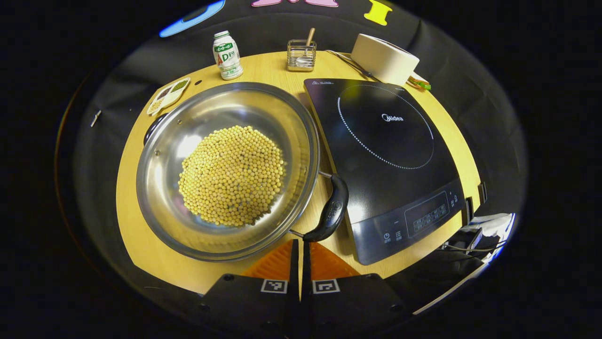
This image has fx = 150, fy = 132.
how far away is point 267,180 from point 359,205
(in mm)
134
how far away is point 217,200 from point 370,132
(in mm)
263
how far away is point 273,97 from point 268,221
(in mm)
206
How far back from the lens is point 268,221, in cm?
19.7
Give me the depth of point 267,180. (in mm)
219
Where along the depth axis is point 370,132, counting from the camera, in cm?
20.3
